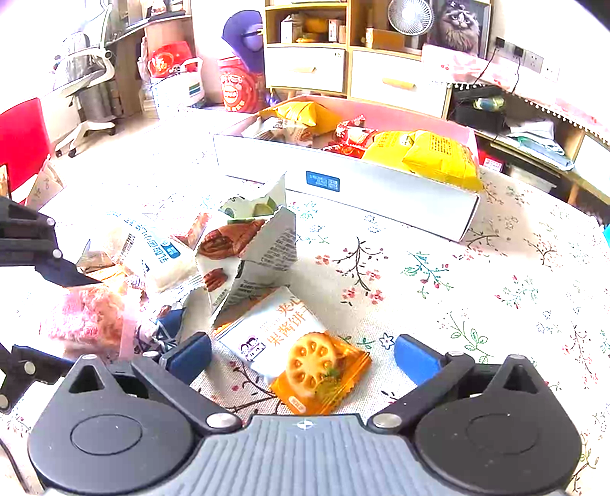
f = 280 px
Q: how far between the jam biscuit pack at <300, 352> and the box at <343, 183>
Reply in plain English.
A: Straight-line distance, the jam biscuit pack at <300, 352> to the box at <343, 183>: 146 millimeters.
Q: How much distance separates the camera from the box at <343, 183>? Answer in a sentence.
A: The distance between the lens and the box at <343, 183> is 225 millimeters.
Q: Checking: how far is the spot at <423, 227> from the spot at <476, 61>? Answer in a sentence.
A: Between the spot at <423, 227> and the spot at <476, 61>, the distance is 966 millimeters.
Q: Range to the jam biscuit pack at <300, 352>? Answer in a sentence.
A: The distance from the camera to the jam biscuit pack at <300, 352> is 136 millimeters.
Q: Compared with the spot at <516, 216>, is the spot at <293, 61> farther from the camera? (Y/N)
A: Y
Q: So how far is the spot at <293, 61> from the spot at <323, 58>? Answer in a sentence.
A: The direct distance between the spot at <293, 61> and the spot at <323, 58> works out to 138 millimeters.
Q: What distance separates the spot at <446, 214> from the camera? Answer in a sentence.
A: The range from the camera to the spot at <446, 214> is 197 millimeters.
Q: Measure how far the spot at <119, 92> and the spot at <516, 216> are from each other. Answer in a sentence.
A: In the real scene, the spot at <119, 92> and the spot at <516, 216> are separated by 2539 millimeters, point to point.
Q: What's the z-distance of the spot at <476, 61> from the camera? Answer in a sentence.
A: From the lens, the spot at <476, 61> is about 655 millimeters away.
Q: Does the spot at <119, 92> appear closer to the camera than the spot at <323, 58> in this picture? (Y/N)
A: N
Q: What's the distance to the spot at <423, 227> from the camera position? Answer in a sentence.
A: Measured from the camera, the spot at <423, 227> is 216 millimeters away.
